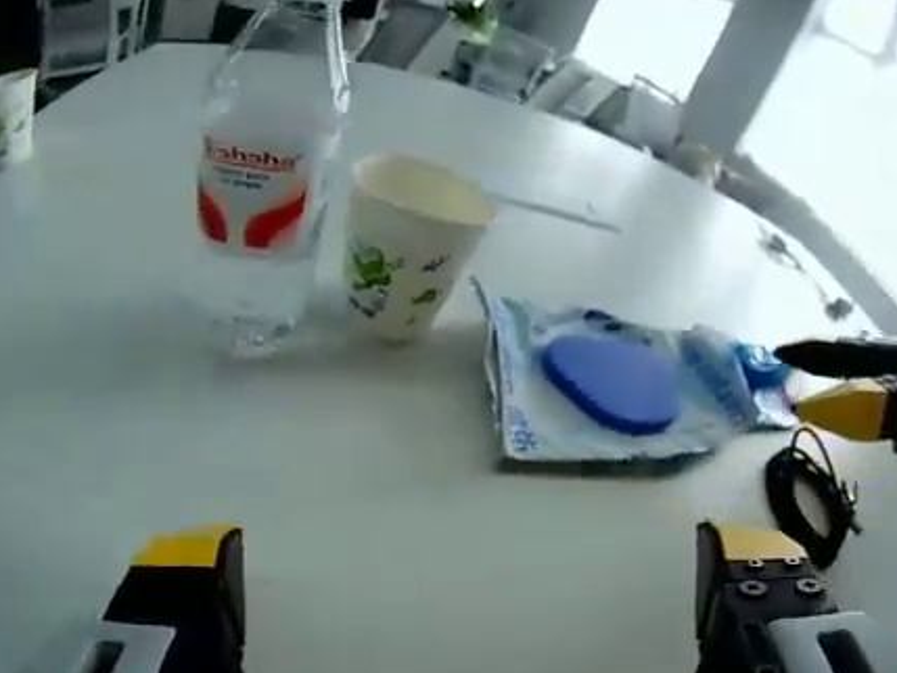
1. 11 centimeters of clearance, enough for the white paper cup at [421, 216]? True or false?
true
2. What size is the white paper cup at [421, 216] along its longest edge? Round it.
approx. 9 centimeters
